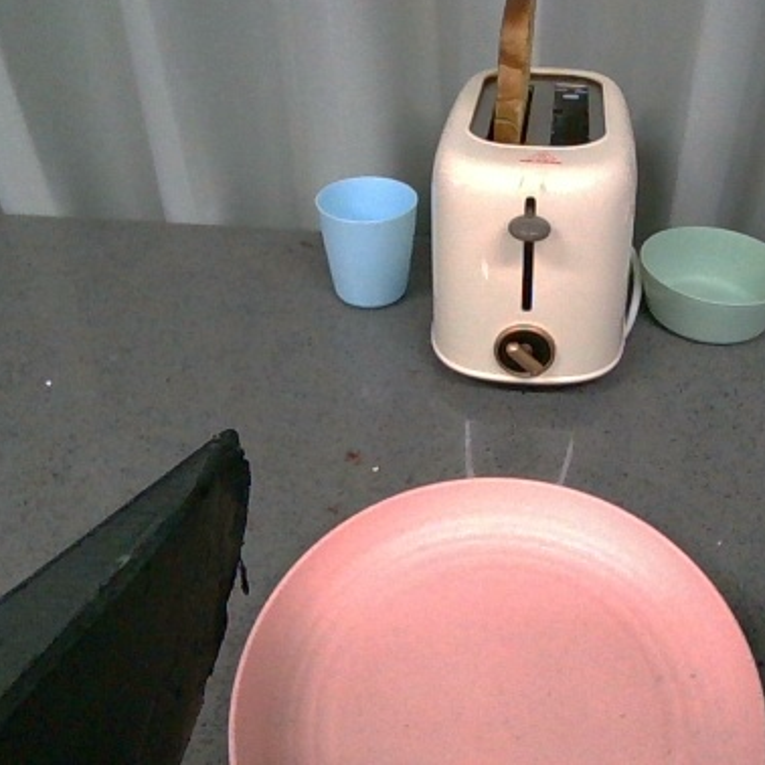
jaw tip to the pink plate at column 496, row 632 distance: 0.33 meters
